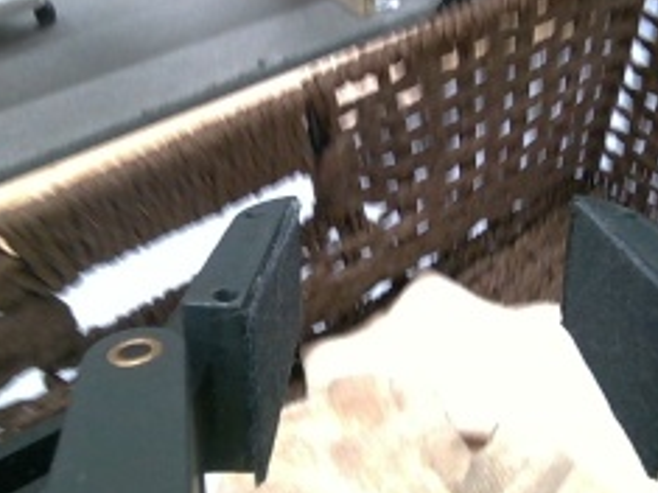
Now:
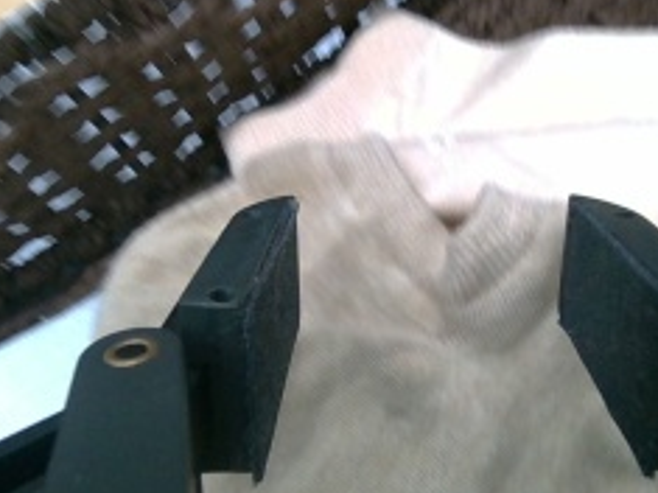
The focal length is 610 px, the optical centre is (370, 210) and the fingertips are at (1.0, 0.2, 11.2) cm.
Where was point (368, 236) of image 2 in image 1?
[414, 447]
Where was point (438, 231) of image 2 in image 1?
[463, 448]
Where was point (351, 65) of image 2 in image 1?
[398, 308]
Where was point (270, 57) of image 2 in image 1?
[341, 292]
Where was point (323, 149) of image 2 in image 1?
[386, 380]
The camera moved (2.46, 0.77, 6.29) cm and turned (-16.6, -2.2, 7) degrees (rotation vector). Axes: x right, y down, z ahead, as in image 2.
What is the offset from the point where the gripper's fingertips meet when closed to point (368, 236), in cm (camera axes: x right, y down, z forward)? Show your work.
Match in image 1: (414, 447)
Lens distortion: small
Without the rotation = (414, 447) rotated by (16.6, 2.2, -7) degrees = (451, 252)
Disparity in x = 451 − 368 = 83 px
Pixels from centre = 451 − 370 = 81 px
Depth = (focal length × move right − pixels from centre × move ahead) / disparity = (610 × 2.46 − 81 × 6.29) / 83 = (1500.6 − 509.49) / 83 = 991.11 / 83 = 11.9 cm
Right of the camera = (x − centre x) × depth / focal length = (368 − 370) × 11.9 / 610 = 0.0 cm
Down from the camera = (y − centre y) × depth / focal length = (236 − 210) × 11.9 / 610 = 0.5 cm
From the fingertips = (right, down, depth) − fingertips = (0.0, 0.5, 11.9) − (1.0, 0.2, 11.2) = (-1.0, 0.3, 0.7) cm
Would closing now pinch that exact spot? maybe
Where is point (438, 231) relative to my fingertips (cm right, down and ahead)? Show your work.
Match in image 1: (463, 448)
Lens distortion: small
Without the rotation = (463, 448) rotated by (16.6, 2.2, -7) degrees = (497, 248)
Disparity in x = 497 − 438 = 59 px
Pixels from centre = 497 − 370 = 127 px
Depth = (focal length × move right − pixels from centre × move ahead) / disparity = (610 × 2.46 − 127 × 6.29) / 59 = (1500.6 − 798.83) / 59 = 701.77 / 59 = 11.9 cm
Right of the camera = (x − centre x) × depth / focal length = (438 − 370) × 11.9 / 610 = 1.3 cm
Down from the camera = (y − centre y) × depth / focal length = (231 − 210) × 11.9 / 610 = 0.4 cm
From the fingertips = (right, down, depth) − fingertips = (1.3, 0.4, 11.9) − (1.0, 0.2, 11.2) = (0.3, 0.2, 0.7) cm
Would closing now pinch that exact spot? maybe
